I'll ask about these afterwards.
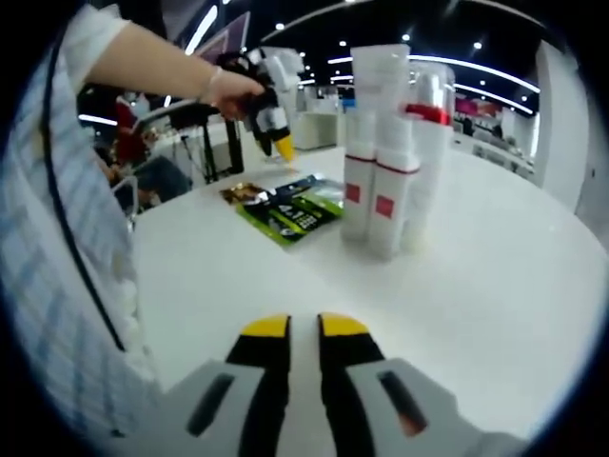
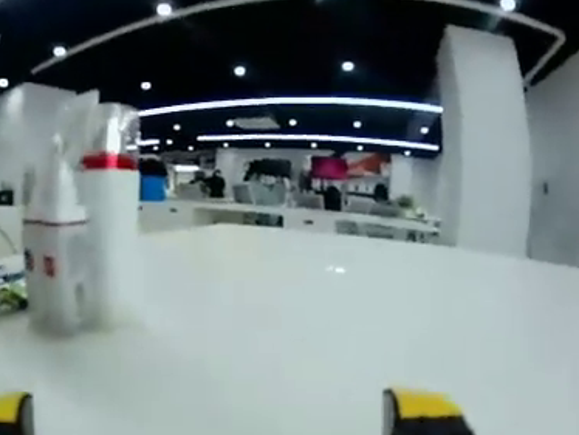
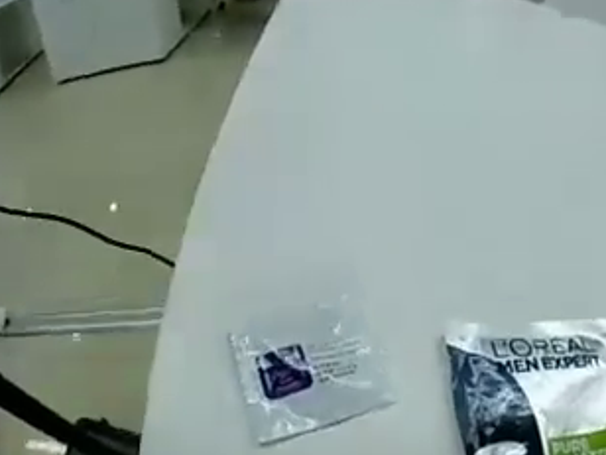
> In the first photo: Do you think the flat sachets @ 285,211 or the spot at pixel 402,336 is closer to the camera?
spot at pixel 402,336
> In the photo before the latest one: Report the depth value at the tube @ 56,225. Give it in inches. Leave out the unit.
6.7
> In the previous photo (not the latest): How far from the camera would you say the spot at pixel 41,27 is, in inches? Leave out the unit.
89.9
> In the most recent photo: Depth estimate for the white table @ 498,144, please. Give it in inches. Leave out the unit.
11.9
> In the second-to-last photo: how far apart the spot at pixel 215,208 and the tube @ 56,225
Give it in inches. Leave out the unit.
103.7
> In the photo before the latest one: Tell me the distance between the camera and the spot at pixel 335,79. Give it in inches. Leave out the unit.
165.6
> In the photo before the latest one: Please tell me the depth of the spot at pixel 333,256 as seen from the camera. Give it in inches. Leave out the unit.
25.5
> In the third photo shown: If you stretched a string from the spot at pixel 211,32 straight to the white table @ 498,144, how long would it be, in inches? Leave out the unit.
104.7
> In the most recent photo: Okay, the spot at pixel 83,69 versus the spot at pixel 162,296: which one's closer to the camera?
spot at pixel 162,296
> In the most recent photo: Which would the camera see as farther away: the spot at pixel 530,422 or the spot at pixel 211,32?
spot at pixel 211,32
